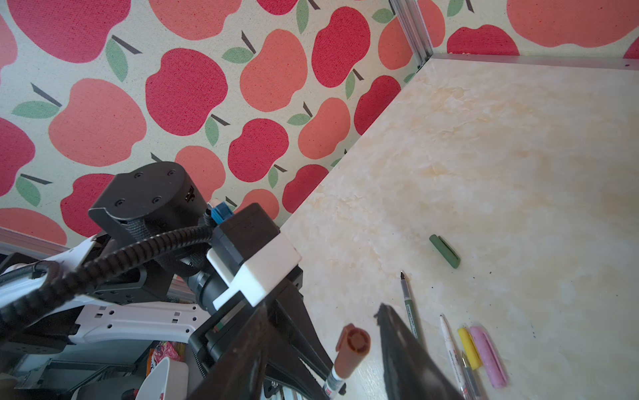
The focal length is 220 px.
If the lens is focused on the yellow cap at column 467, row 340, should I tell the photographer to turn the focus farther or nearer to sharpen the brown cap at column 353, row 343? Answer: nearer
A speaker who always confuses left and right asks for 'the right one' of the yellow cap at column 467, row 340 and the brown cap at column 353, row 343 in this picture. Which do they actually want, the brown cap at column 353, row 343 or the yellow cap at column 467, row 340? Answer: the brown cap
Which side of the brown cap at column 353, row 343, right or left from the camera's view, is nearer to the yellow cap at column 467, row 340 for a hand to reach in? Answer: right
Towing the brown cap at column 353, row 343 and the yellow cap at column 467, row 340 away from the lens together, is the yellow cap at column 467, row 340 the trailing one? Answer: no
